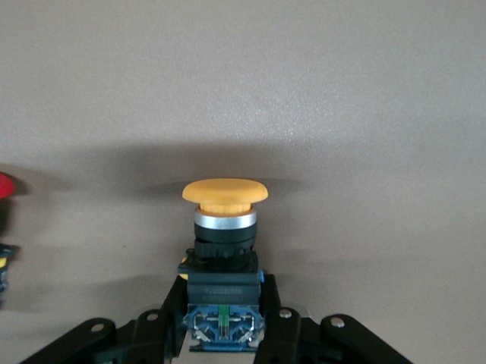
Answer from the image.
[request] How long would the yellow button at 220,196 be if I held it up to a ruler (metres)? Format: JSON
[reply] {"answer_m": 0.039}
